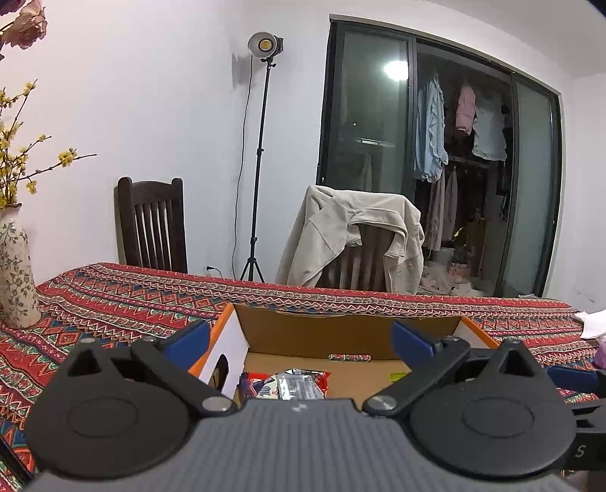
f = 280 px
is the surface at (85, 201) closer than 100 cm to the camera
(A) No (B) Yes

B

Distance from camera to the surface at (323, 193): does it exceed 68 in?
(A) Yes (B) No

B

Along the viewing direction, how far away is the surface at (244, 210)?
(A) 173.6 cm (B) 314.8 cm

A

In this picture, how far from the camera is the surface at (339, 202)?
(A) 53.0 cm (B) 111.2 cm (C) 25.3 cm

B

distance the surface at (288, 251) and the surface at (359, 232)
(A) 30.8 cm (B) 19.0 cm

A

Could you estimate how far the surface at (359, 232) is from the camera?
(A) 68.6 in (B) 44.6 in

B

